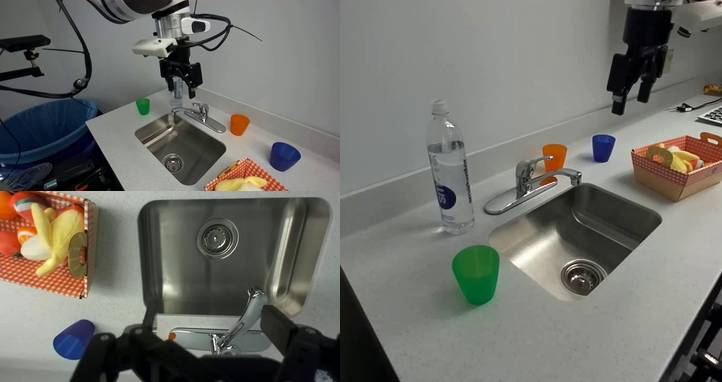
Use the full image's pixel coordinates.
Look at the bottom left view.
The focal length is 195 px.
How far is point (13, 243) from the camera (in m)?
0.399
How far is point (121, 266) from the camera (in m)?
0.453
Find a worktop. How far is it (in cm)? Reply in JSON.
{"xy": [119, 302], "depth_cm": 49.2}
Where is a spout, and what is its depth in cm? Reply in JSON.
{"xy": [251, 309], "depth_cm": 30.8}
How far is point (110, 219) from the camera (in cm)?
41.2
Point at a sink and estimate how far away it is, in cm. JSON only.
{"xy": [183, 278], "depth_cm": 61.8}
